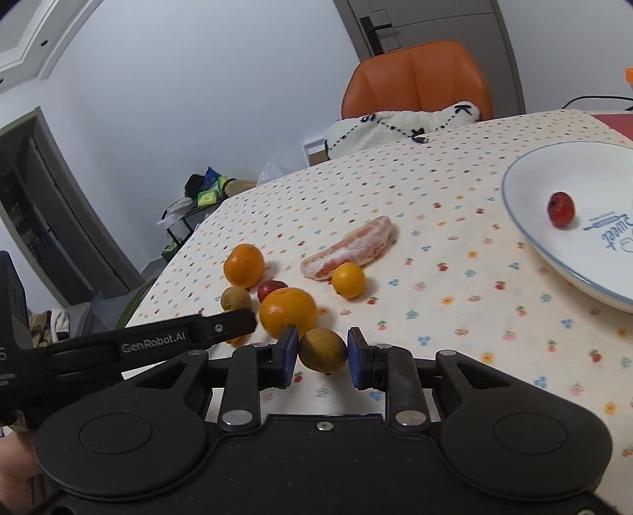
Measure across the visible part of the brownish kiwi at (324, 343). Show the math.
Real size ≈ 1.9 cm
Opposite edges: (317, 371), (328, 329)
Apparent size = √((328 − 317)² + (371 − 329)²) = 43 px
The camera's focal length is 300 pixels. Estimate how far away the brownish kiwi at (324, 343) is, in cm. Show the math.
Depth = focal length × real size ÷ apparent size = 300 × 1.9 ÷ 43 = 13.3 cm
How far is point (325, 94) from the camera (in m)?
1.45
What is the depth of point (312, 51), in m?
1.30
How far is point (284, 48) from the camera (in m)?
1.30
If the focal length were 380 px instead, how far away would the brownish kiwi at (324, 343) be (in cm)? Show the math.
Depth = focal length × real size ÷ apparent size = 380 × 1.9 ÷ 43 = 16.8 cm
